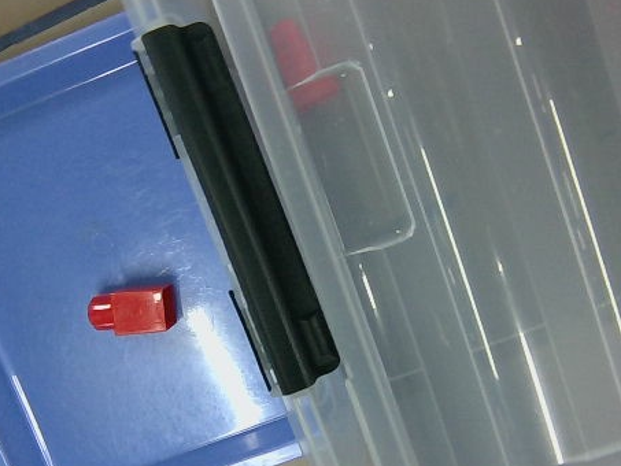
Input: At what distance from the camera does the surface at 3,362 appear?
Output: 460 mm
Input: how about the surface at 77,176, is it farther than 700 mm from the camera
Output: no
Input: Tell me the distance from the camera to the surface at 141,170.
Output: 454 mm
Input: Which is further off, the surface at 39,192 or the surface at 262,344?
Output: the surface at 39,192
Input: Is the surface at 119,328 more distant from the camera than 200 mm?
Output: yes
Input: Depth of the surface at 4,117 from the viewer?
Output: 450 mm
Input: What's the length of the vector from the surface at 119,328 to the surface at 262,344?
Output: 181 mm
